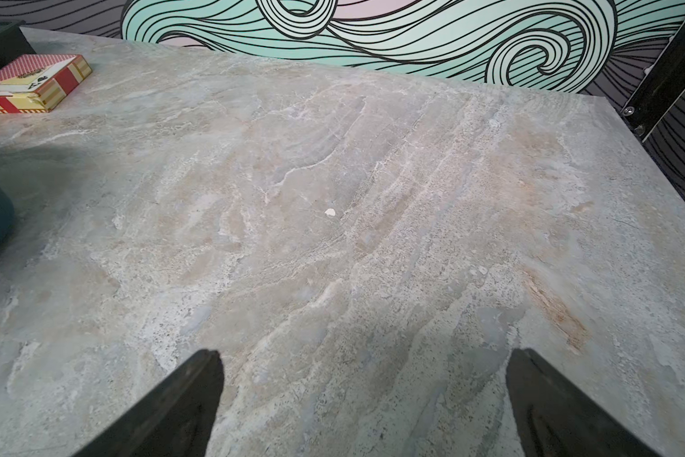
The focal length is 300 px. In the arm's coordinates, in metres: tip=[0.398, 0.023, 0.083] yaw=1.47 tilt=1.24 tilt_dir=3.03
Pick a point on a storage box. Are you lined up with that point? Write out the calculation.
Storage box: at (33, 82)
Going straight down, the gripper lands at: (353, 418)
Gap right in the picture ≈ -0.335 m
Gap up in the picture ≈ 0.263 m
Picture right, in the arm's axes = (cos(yaw), sin(yaw)) = (cos(1.47), sin(1.47)) = (0.101, 0.995)
Picture up, in the arm's axes = (-sin(yaw), cos(yaw)) = (-0.995, 0.101)
Move = gap right × picture right + gap up × picture up = -0.335 × (0.101, 0.995) + 0.263 × (-0.995, 0.101) = (-0.296, -0.307) m
Goal = tip + move = (0.398, 0.023) + (-0.296, -0.307) = (0.102, -0.284) m
Length of the move = √((-0.296)² + (-0.307)²) = 0.426 m
Lined up (within 0.02 m)? 0.426 ≥ 0.02, so no
